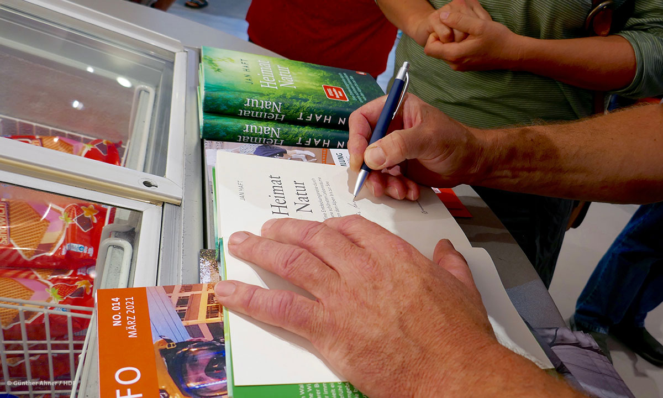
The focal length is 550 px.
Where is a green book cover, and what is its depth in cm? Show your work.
Pixel: (282, 89)
Endpoints: (202, 79), (382, 94)
Span in the image = sqrt((382 - 202)**2 + (94 - 79)**2) = 181 px
Real span ~ 19.7 cm
Depth = focal length * real span / span in the image = 550 * 19.7 / 181 = 59.9 cm
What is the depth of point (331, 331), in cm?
35.0
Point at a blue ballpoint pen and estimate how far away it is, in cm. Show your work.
Pixel: (387, 116)
Endpoints: (354, 195), (408, 63)
Span in the image = sqrt((408 - 354)**2 + (195 - 63)**2) = 143 px
Real span ~ 13.0 cm
Depth = focal length * real span / span in the image = 550 * 13.0 / 143 = 50.0 cm
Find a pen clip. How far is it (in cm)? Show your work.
Pixel: (401, 95)
Endpoints: (392, 119), (409, 73)
Span in the image = sqrt((409 - 392)**2 + (119 - 73)**2) = 49 px
Real span ~ 4.5 cm
Depth = focal length * real span / span in the image = 550 * 4.5 / 49 = 50.5 cm
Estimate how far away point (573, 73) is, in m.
0.603
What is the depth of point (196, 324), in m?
0.364
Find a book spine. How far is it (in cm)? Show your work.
Pixel: (274, 109)
Endpoints: (203, 100), (348, 117)
Span in the image = sqrt((348 - 203)**2 + (117 - 100)**2) = 146 px
Real span ~ 15.2 cm
Depth = focal length * real span / span in the image = 550 * 15.2 / 146 = 57.3 cm
